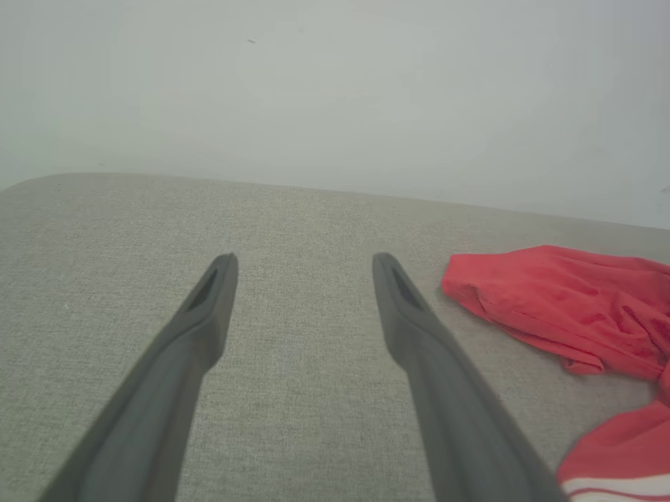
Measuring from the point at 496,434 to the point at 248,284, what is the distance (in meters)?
0.245

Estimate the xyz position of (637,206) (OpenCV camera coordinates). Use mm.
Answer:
(628, -94, 716)

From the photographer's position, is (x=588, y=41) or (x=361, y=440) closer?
(x=361, y=440)

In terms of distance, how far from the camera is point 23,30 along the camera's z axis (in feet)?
1.508

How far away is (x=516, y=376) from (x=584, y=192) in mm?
607

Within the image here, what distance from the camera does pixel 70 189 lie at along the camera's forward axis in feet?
1.267

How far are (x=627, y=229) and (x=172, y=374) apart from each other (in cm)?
64.6

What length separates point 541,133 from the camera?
61.4cm

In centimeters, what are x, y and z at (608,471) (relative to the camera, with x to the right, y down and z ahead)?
(14.8, 12.0, 18.6)

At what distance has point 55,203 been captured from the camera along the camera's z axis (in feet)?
1.155

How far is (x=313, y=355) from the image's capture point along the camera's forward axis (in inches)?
9.28

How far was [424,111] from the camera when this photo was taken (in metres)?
0.577

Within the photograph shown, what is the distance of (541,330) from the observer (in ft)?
0.850

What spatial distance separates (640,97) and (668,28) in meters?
0.108

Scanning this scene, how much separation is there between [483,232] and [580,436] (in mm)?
242

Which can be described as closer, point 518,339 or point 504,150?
point 518,339

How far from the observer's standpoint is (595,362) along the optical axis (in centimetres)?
24.5

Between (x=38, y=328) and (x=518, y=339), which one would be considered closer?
(x=38, y=328)

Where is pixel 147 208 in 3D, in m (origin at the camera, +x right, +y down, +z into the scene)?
(-0.208, -0.048, 0.362)

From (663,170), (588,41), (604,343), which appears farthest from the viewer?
(663,170)

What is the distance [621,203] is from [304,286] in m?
0.755

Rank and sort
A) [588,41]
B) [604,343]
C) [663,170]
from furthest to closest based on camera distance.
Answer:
[663,170] > [588,41] > [604,343]

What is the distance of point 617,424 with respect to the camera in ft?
0.697
